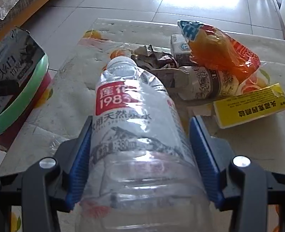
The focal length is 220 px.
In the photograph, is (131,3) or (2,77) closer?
(2,77)

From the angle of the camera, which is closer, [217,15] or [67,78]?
[67,78]

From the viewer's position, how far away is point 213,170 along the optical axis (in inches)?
3.22

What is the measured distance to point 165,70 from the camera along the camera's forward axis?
0.977ft

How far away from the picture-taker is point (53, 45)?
113.6cm

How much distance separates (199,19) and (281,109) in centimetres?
106.1

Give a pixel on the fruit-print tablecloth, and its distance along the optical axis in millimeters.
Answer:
(281, 137), 275 millimeters

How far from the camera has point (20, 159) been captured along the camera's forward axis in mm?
300

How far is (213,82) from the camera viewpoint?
0.298m

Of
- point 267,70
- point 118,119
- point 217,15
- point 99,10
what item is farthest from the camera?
point 99,10

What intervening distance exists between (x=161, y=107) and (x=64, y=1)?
1690 mm

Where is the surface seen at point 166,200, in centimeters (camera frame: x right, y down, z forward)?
(0.8, 3.2, 7.6)

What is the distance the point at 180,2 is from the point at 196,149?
1.389 metres

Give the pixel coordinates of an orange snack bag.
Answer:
[220, 52]

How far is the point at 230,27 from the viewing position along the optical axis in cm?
107.5

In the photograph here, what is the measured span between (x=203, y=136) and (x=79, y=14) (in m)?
1.441

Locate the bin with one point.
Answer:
(32, 84)

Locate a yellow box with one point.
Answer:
(252, 105)

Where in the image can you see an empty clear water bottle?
[139, 148]

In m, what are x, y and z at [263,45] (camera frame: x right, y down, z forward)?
(0.248, -0.131, 0.376)

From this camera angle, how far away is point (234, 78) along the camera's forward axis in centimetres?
30.3

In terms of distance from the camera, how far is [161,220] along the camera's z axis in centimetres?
7.2
